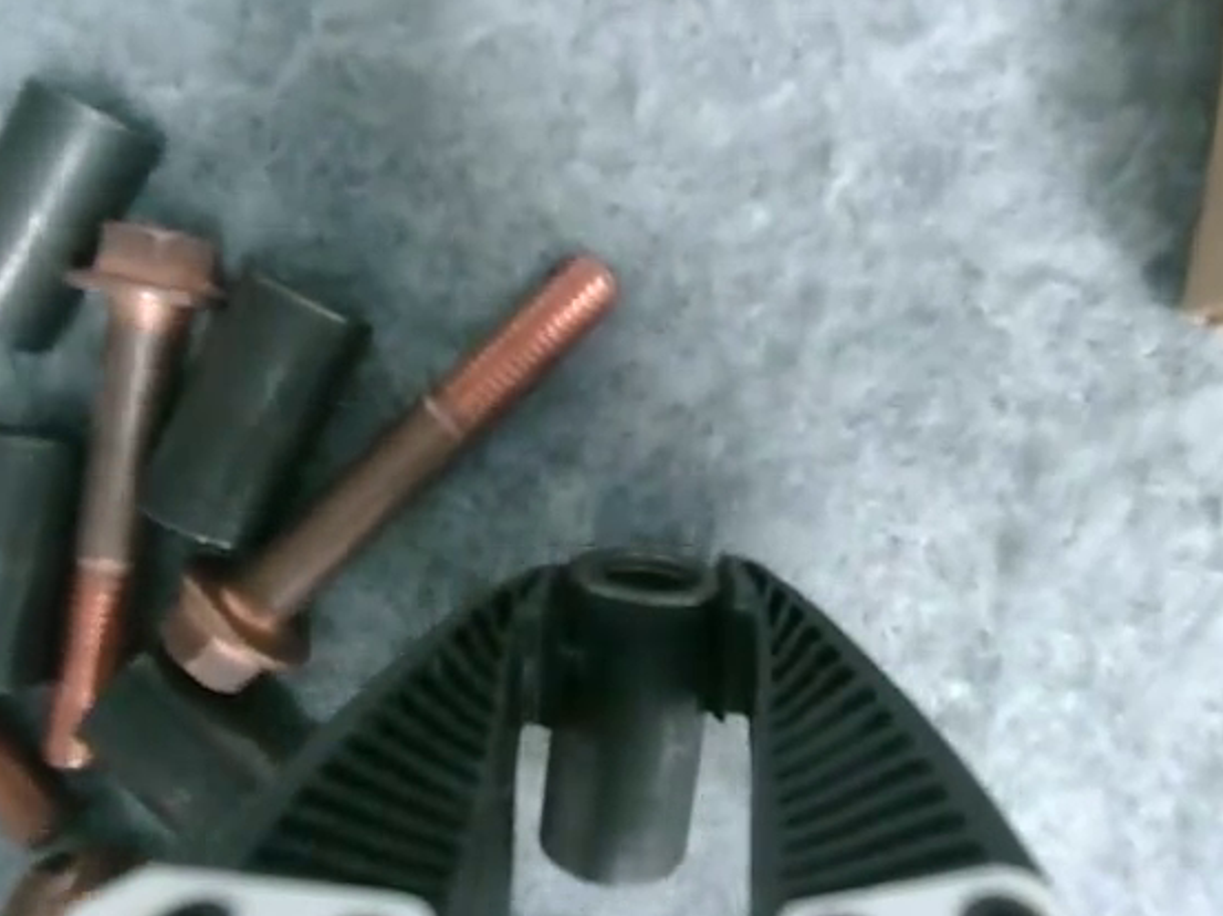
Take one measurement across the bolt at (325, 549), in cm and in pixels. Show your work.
True size: about 6.3 cm
Endpoints: (182, 667), (573, 346)
Size in pixels = sqrt((573 - 182)^2 + (667 - 346)^2) = 506 px
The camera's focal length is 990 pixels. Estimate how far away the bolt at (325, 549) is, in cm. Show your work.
Distance from the camera = focal length * true size / size in pixels = 990 * 6.3 / 506 = 12.3 cm
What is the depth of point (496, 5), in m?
0.138
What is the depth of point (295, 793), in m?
0.082
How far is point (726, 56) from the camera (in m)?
0.135
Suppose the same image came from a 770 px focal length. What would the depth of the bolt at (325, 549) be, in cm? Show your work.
Distance from the camera = focal length * true size / size in pixels = 770 * 6.3 / 506 = 9.6 cm
